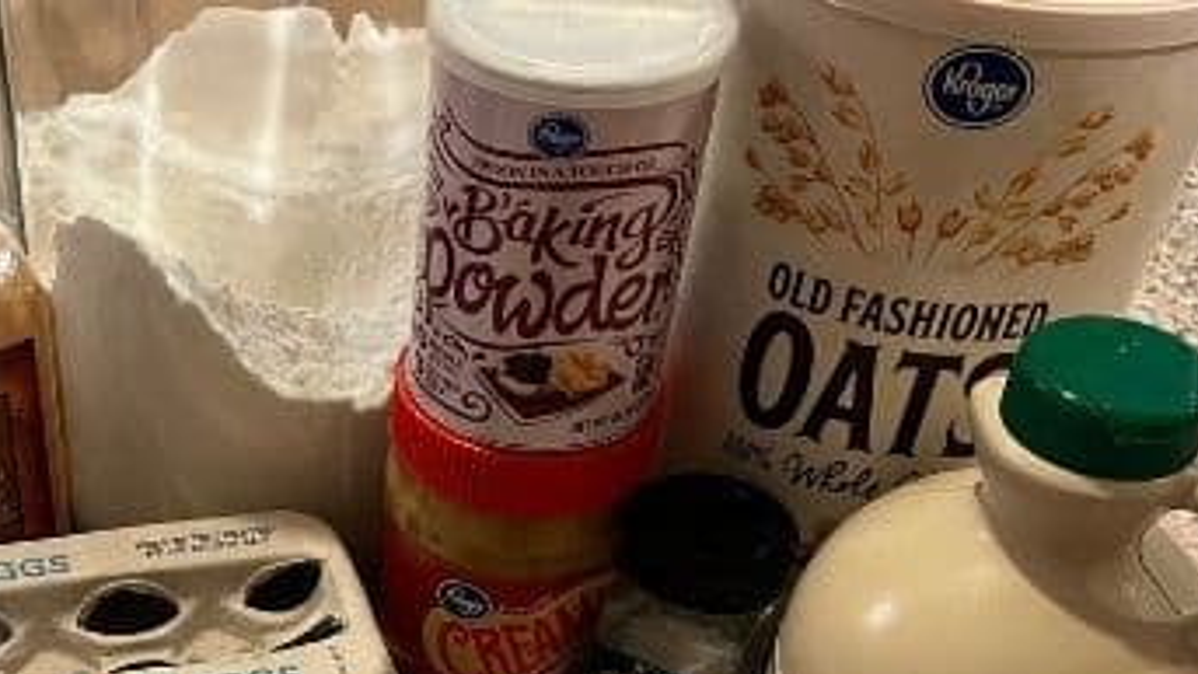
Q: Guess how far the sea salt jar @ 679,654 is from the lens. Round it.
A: Roughly 79 cm
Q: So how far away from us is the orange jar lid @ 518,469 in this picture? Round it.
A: Roughly 78 cm
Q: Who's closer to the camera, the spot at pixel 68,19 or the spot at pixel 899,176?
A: The spot at pixel 899,176
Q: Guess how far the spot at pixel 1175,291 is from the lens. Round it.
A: Roughly 103 cm
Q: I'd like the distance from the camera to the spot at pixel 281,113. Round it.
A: Roughly 88 cm
